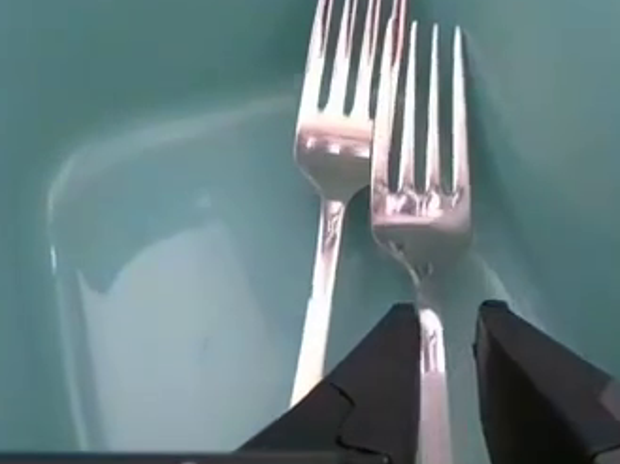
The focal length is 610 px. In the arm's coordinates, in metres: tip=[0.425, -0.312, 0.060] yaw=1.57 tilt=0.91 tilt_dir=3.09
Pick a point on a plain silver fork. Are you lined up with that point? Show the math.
Plain silver fork: at (421, 223)
Going straight down, the gripper lands at: (428, 392)
Offset right in the picture ≈ -0.005 m
Offset up in the picture ≈ 0.029 m
Picture right, in the arm's axes = (cos(yaw), sin(yaw)) = (cos(1.57), sin(1.57)) = (0.001, 1.000)
Picture up, in the arm's axes = (-sin(yaw), cos(yaw)) = (-1.000, 0.001)
Move = offset right × picture right + offset up × picture up = -0.005 × (0.001, 1.000) + 0.029 × (-1.000, 0.001) = (-0.029, -0.005) m
Target = tip + move = (0.425, -0.312) + (-0.029, -0.005) = (0.396, -0.317) m
Distance to move = √((-0.029)² + (-0.005)²) = 0.029 m
Lined up (within 0.02 m)? 0.029 ≥ 0.02, so no
